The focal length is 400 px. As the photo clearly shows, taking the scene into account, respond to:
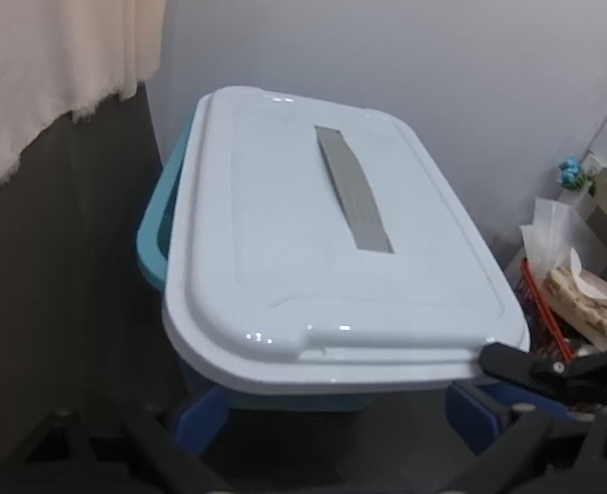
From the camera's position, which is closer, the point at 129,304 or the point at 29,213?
the point at 29,213

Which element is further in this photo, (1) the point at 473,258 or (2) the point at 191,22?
(2) the point at 191,22

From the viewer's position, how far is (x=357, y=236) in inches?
7.16

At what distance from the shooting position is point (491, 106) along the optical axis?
44.6 centimetres

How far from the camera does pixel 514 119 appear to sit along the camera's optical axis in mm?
454

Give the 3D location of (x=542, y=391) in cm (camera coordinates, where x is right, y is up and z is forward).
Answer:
(10.3, -6.0, 14.0)

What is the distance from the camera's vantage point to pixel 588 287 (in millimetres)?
375

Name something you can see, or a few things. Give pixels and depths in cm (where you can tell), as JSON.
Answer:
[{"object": "red wire basket", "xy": [548, 321]}, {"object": "white lid", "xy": [330, 240], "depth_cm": 17.6}, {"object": "cream curtain", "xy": [18, 46]}, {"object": "grey strip", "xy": [354, 192], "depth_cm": 20.4}]

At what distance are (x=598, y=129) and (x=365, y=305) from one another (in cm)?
53.1

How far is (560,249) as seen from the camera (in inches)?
17.55

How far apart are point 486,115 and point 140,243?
1.463ft

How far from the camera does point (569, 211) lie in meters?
0.450

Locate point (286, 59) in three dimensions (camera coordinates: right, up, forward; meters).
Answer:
(-0.023, 0.218, 0.424)

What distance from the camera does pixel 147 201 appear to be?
1.215 ft

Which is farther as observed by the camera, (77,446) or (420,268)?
(420,268)

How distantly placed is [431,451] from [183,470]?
286 millimetres

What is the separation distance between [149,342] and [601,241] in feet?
1.922

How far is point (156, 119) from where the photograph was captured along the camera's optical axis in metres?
0.463
